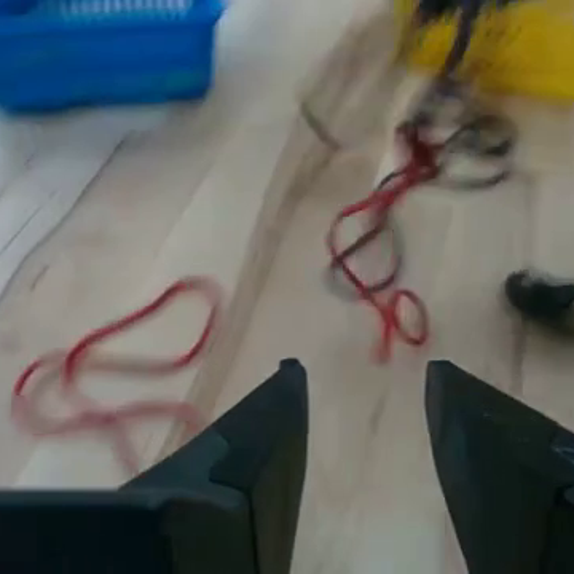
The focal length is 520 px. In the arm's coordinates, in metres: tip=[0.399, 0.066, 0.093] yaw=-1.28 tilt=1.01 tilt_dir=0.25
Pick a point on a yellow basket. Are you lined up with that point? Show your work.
Yellow basket: at (549, 45)
Going straight down, the gripper lands at: (332, 508)
Error right in the picture ~ 0.129 m
Error up in the picture ~ 0.253 m
Picture right, in the arm's axes = (cos(yaw), sin(yaw)) = (cos(-1.28), sin(-1.28)) = (0.287, -0.958)
Picture up, in the arm's axes = (-sin(yaw), cos(yaw)) = (0.958, 0.287)
Move = error right * picture right + error up * picture up = 0.129 * (0.287, -0.958) + 0.253 * (0.958, 0.287) = (0.279, -0.051) m
New position = tip + move = (0.399, 0.066) + (0.279, -0.051) = (0.678, 0.015) m
Length of the move = sqrt(0.279**2 + (-0.051)**2) = 0.284 m
Lined up (within 0.02 m)? 0.284 >= 0.02, so no
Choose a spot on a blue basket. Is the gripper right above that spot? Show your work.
Blue basket: at (53, 55)
Going straight down, the gripper lands at: (332, 508)
Error right in the picture ~ -0.149 m
Error up in the picture ~ 0.211 m
Picture right, in the arm's axes = (cos(yaw), sin(yaw)) = (cos(-1.28), sin(-1.28)) = (0.287, -0.958)
Picture up, in the arm's axes = (-sin(yaw), cos(yaw)) = (0.958, 0.287)
Move = error right * picture right + error up * picture up = -0.149 * (0.287, -0.958) + 0.211 * (0.958, 0.287) = (0.159, 0.203) m
New position = tip + move = (0.399, 0.066) + (0.159, 0.203) = (0.558, 0.269) m
Length of the move = sqrt(0.159**2 + 0.203**2) = 0.258 m
Lined up (within 0.02 m)? 0.258 >= 0.02, so no
